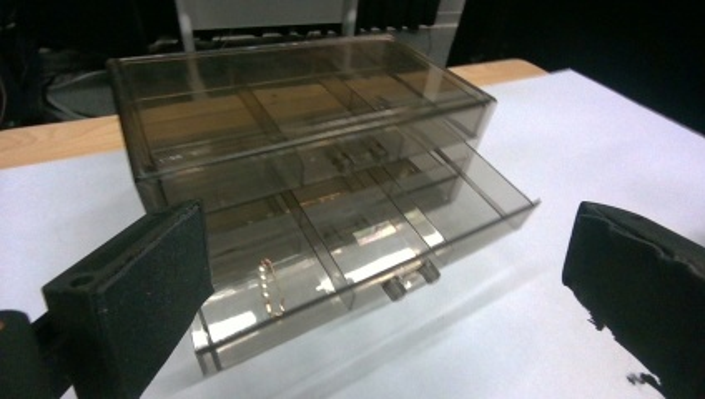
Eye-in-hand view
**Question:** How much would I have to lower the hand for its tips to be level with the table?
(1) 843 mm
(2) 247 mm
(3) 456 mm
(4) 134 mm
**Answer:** 4

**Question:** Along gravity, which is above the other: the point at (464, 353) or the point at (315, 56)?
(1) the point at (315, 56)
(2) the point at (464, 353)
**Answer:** 1

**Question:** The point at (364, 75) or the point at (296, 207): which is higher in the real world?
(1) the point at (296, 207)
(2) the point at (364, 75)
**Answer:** 2

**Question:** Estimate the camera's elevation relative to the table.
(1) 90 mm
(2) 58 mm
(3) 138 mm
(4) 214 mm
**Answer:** 4

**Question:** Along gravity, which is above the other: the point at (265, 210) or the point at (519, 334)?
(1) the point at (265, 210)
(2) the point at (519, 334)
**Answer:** 1

